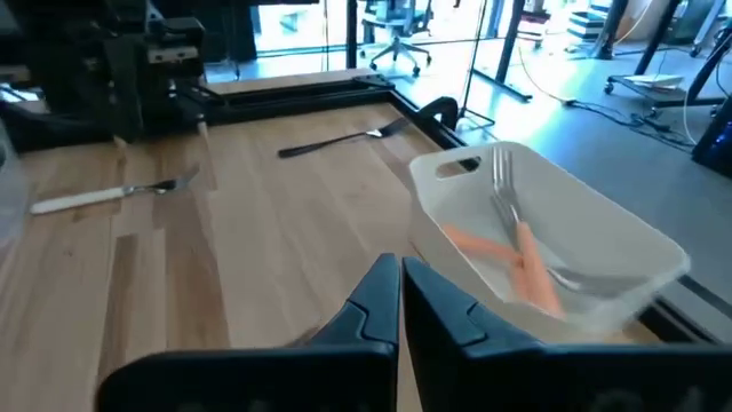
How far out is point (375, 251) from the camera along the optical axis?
36.7cm

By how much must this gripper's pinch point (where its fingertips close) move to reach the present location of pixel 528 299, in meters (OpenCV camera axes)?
(0.109, 0.053, 0.176)

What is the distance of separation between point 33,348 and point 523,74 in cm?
376.8

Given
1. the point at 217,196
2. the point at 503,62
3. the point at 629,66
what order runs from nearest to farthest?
the point at 217,196 < the point at 503,62 < the point at 629,66

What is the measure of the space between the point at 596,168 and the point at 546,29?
7.922 feet

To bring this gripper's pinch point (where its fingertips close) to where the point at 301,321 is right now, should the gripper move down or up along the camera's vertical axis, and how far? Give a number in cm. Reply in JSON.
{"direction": "down", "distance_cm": 7.4}

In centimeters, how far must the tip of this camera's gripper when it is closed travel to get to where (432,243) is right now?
22.1

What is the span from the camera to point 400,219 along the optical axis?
1.335ft

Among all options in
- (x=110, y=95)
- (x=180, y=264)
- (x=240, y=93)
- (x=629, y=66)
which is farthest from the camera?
(x=629, y=66)

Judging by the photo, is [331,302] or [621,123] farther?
[621,123]

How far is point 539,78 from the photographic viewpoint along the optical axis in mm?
3366

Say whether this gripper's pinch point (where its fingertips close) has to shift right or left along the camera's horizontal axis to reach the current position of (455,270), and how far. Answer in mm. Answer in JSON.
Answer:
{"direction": "right", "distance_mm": 56}

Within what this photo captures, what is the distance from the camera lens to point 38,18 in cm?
26.8

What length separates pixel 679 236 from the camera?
68.57 inches

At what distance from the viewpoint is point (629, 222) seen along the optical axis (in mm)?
296

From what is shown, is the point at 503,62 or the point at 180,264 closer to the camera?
the point at 180,264

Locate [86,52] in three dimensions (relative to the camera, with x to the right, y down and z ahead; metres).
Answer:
(-0.216, -0.116, 0.277)

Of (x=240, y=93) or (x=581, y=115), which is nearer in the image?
(x=240, y=93)

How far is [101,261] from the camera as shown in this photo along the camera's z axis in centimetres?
33.8

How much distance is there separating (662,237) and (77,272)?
48.4cm

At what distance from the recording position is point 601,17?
12.813 ft

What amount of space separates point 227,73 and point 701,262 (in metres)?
3.19

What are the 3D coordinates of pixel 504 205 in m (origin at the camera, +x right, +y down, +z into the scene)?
(0.138, -0.001, 0.387)

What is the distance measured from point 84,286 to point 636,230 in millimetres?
460

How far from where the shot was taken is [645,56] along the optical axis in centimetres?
321.9

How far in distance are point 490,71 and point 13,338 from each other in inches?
144.15

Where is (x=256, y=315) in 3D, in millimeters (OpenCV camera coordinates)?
(-95, 89, 302)
